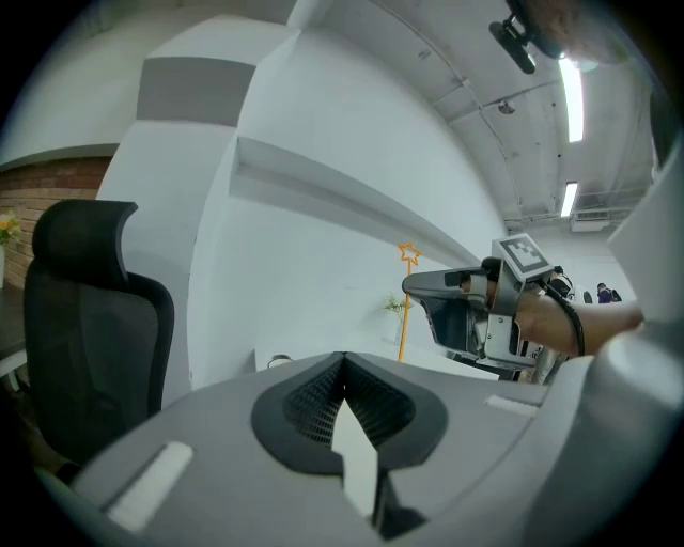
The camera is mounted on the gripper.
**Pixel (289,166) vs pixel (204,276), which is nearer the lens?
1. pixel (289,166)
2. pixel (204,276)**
2

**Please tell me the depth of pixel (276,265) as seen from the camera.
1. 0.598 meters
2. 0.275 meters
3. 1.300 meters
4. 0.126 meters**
1

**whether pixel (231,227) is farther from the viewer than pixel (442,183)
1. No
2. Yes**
1

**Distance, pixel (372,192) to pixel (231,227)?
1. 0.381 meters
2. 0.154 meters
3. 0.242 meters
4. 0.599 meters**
4

